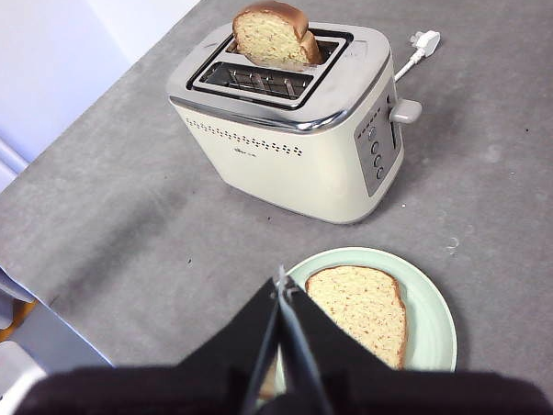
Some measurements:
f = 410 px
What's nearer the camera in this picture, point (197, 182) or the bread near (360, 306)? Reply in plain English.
Of point (197, 182) and the bread near (360, 306), the camera is closer to the bread near (360, 306).

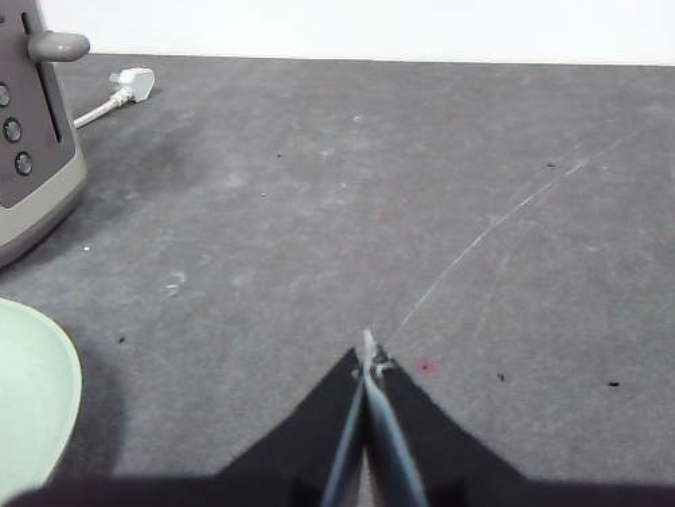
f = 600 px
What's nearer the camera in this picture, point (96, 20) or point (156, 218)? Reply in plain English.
Of point (96, 20) and point (156, 218), the camera is closer to point (156, 218).

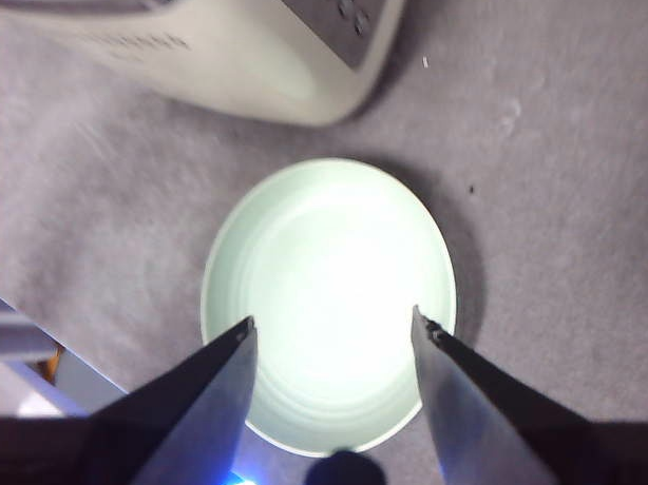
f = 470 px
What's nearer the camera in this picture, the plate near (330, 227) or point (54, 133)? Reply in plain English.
Of the plate near (330, 227) and point (54, 133), the camera is closer to the plate near (330, 227).

